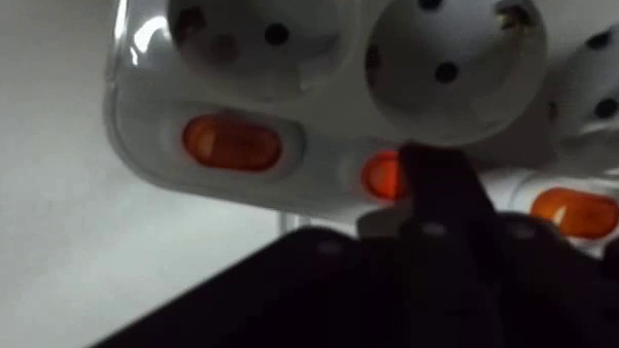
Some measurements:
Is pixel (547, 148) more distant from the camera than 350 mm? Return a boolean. False
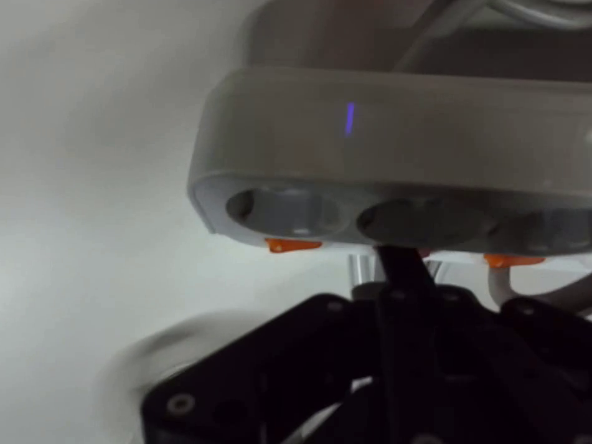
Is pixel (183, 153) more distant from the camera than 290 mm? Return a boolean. False
